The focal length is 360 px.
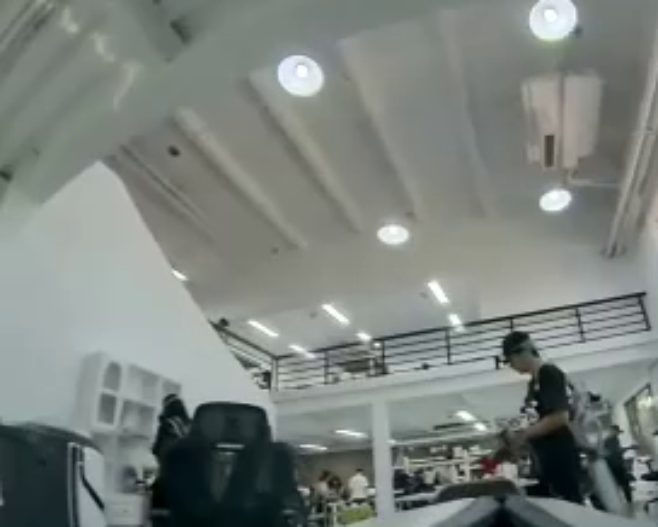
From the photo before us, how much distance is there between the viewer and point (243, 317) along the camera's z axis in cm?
834.2

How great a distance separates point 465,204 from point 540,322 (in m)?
2.828

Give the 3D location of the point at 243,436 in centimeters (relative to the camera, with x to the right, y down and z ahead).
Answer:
(-35.9, 63.0, 137.7)

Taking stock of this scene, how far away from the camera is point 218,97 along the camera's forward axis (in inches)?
231.48

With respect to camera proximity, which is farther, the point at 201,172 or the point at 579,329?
the point at 201,172

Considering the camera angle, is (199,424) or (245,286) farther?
(245,286)

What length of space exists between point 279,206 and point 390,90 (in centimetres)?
327.4

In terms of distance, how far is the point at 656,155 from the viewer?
3.721 metres

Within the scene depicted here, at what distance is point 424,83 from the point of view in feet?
16.996

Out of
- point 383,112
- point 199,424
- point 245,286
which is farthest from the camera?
point 245,286

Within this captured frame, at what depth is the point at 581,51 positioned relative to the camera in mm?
3811

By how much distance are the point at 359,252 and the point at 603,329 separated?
5136mm

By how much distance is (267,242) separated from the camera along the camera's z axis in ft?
27.627

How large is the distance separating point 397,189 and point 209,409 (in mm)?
6174

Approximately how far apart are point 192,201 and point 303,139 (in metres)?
2.598

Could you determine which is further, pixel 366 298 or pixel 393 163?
pixel 366 298

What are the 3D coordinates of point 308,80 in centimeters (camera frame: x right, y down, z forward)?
(-33.7, -206.3, 427.4)

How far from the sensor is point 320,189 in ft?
23.918

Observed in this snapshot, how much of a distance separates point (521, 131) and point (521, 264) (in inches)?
98.84

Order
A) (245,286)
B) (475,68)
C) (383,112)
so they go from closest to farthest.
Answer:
1. (475,68)
2. (383,112)
3. (245,286)

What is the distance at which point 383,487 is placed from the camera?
563.2cm

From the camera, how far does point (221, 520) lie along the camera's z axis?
1208 millimetres

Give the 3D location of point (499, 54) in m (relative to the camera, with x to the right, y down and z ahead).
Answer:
(2.019, -2.948, 4.353)
